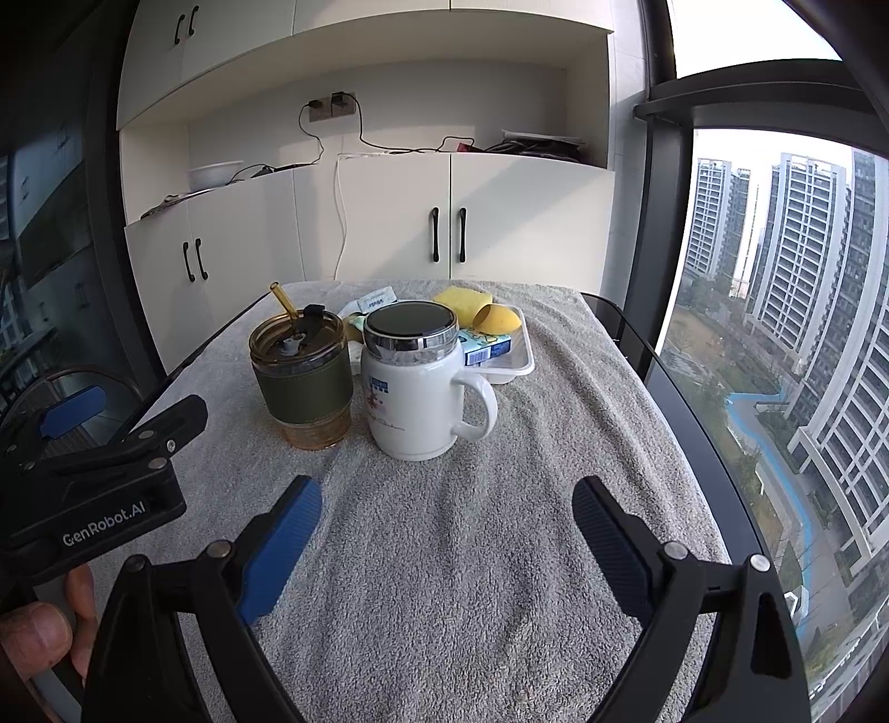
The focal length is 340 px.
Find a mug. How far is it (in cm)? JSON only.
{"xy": [414, 390], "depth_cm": 25.4}
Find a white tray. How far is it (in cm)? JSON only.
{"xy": [520, 370], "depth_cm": 35.9}
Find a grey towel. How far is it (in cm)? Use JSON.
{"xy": [445, 556], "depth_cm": 22.0}
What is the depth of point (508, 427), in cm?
33.5
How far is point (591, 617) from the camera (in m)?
0.17
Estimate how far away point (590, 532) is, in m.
0.09
